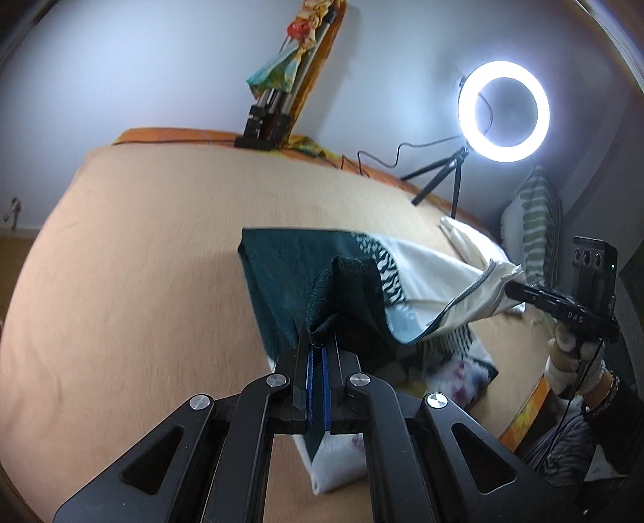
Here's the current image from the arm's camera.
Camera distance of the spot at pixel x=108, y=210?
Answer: ~19 centimetres.
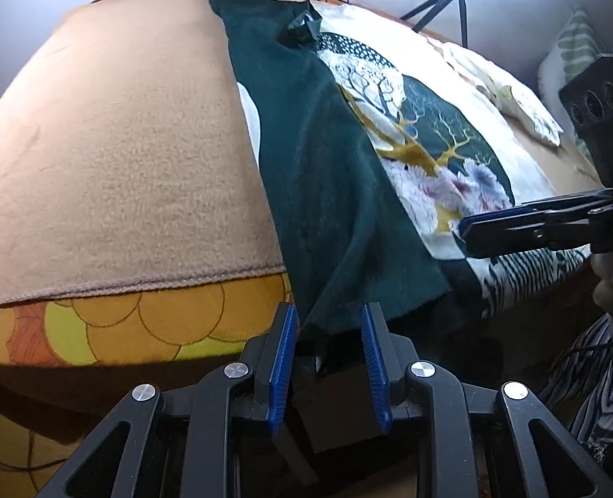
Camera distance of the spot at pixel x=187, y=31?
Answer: ~26 centimetres.
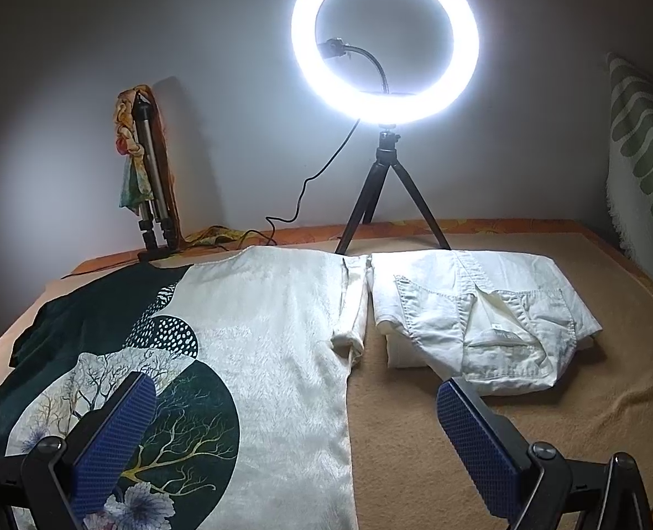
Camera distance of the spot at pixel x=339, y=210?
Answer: ~63 centimetres.
